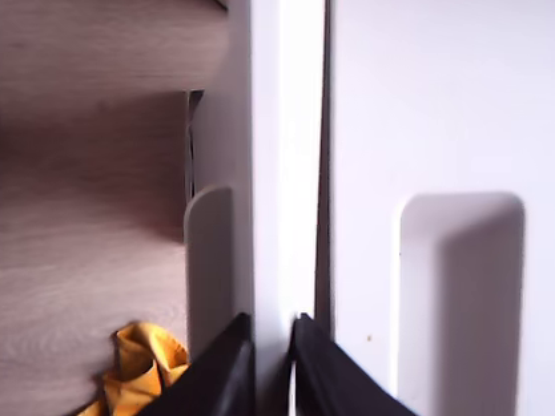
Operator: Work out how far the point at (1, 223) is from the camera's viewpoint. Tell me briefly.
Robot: I'd estimate 0.755 m.
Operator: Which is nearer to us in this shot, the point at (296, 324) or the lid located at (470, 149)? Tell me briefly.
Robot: The closer one is the point at (296, 324).
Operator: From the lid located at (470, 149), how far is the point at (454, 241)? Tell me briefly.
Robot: Roughly 0.027 m in a straight line.
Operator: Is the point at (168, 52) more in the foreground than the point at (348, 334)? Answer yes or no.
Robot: no
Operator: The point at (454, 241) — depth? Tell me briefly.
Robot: I'd estimate 0.173 m.
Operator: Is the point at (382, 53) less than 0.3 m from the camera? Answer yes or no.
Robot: yes
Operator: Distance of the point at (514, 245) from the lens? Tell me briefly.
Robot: Close to 0.171 m.
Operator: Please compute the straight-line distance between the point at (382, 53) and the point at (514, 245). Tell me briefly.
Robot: Best guess: 0.065 m.
